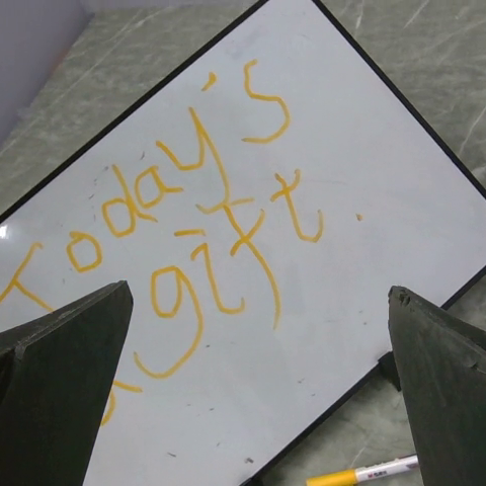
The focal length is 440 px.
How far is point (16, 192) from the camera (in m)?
0.668
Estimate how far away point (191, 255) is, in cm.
36.0
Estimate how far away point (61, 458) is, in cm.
10.4
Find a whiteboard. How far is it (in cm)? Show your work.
Position in the image: (314, 205)
Opposite edges: (99, 135), (334, 403)
Size in the image = √((334 − 99)² + (403 − 135)²) = 356 px
Actual size ≈ 29.3 cm
Distance = focal length × actual size ÷ size in the image = 440 × 29.3 ÷ 356 = 36.2 cm
